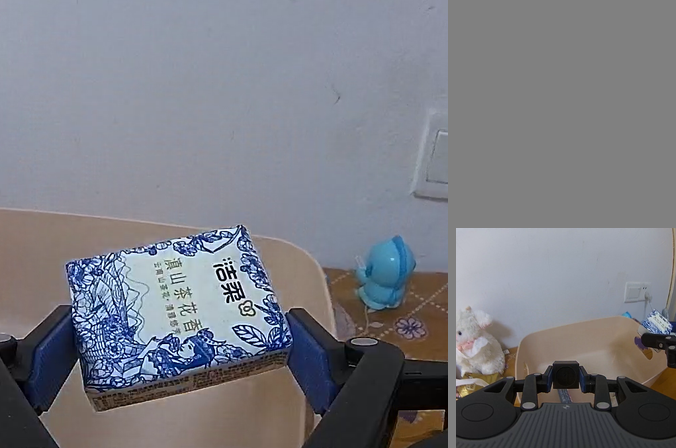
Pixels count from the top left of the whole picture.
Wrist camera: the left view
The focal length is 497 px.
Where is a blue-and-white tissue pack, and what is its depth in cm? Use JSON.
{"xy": [181, 316], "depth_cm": 13.2}
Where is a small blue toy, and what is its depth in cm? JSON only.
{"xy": [386, 272], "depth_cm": 41.2}
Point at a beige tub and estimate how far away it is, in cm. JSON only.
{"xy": [122, 230], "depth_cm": 34.5}
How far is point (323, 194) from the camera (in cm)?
45.7
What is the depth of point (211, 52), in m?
0.405
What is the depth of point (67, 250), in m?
0.361
